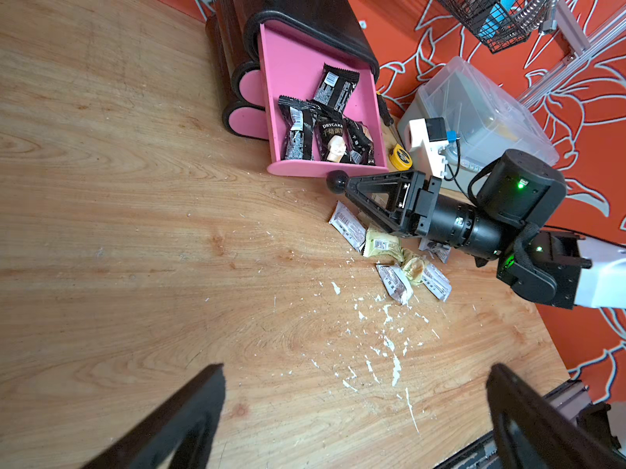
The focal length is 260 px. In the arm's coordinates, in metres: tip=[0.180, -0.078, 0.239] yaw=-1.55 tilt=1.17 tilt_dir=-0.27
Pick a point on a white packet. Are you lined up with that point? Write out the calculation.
White packet: at (344, 220)
Spot straight below the gripper: (222, 406)
Gap right in the image ≈ 0.122 m
Gap up in the image ≈ 0.245 m
Image right, in the arm's axes = (cos(yaw), sin(yaw)) = (cos(-1.55), sin(-1.55)) = (0.021, -1.000)
Image up, in the arm's axes = (-sin(yaw), cos(yaw)) = (1.000, 0.021)
Move = gap right · image right + gap up · image up = 0.122 · (0.021, -1.000) + 0.245 · (1.000, 0.021) = (0.248, -0.117) m
Target = tip + move = (0.180, -0.078) + (0.248, -0.117) = (0.428, -0.195) m
Distance to move = √(0.248² + (-0.117)²) = 0.274 m
Lined up (within 0.02 m)? 0.274 ≥ 0.02, so no
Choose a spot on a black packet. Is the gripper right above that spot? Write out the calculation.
Black packet: at (300, 111)
Spot straight below the gripper: (222, 406)
Gap right in the image ≈ -0.009 m (measured parallel to the ground, though from here the point appears right of the landing spot)
Gap up in the image ≈ 0.278 m
Image right, in the arm's axes = (cos(yaw), sin(yaw)) = (cos(-1.55), sin(-1.55)) = (0.021, -1.000)
Image up, in the arm's axes = (-sin(yaw), cos(yaw)) = (1.000, 0.021)
Move = gap right · image right + gap up · image up = -0.009 · (0.021, -1.000) + 0.278 · (1.000, 0.021) = (0.278, 0.015) m
Target = tip + move = (0.180, -0.078) + (0.278, 0.015) = (0.458, -0.063) m
Distance to move = √(0.278² + 0.015²) = 0.278 m
Lined up (within 0.02 m)? 0.278 ≥ 0.02, so no
